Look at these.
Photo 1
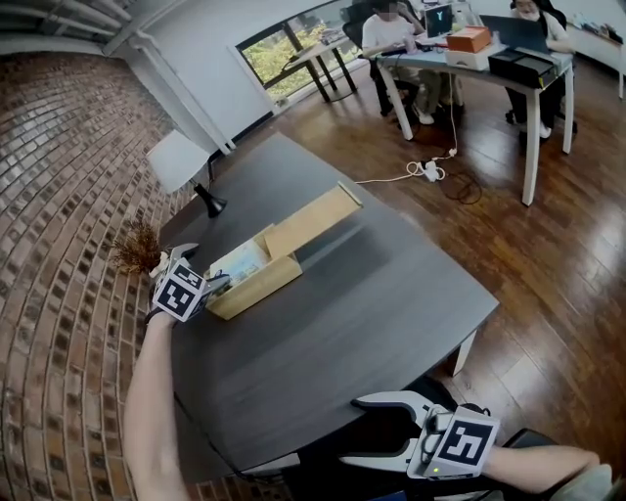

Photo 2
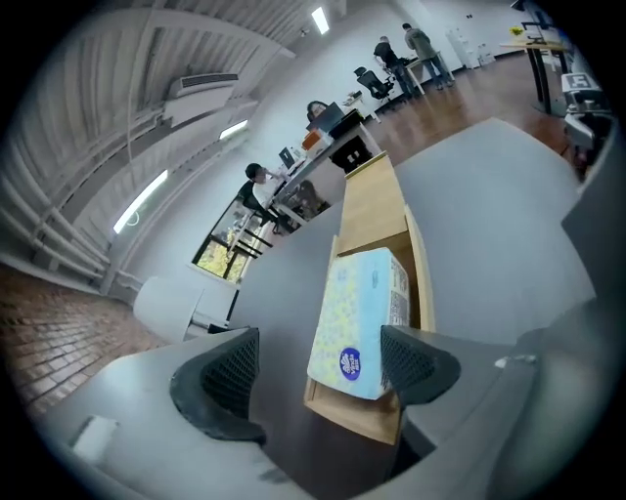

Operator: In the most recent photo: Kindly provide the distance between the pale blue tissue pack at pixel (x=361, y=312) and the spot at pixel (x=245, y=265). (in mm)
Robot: 4063
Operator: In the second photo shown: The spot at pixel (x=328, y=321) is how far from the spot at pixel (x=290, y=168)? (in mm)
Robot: 1609
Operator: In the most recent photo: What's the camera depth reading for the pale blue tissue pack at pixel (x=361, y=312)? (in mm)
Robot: 125
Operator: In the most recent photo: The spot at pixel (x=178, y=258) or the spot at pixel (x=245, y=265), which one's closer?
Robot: spot at pixel (x=178, y=258)
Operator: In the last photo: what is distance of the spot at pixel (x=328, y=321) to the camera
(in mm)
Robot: 146
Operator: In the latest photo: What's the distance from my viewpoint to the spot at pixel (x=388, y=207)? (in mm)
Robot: 184
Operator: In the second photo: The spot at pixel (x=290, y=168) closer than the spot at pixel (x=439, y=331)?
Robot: No.
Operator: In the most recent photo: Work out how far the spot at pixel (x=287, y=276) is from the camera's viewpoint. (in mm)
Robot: 446
